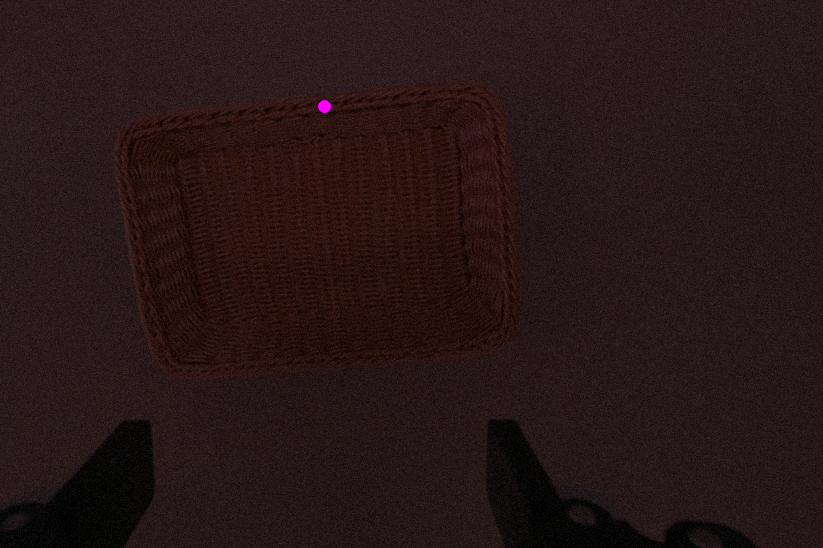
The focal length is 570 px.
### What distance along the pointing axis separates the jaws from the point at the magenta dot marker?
340 millimeters

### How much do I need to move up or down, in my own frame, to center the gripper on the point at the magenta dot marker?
up: 129 millimeters

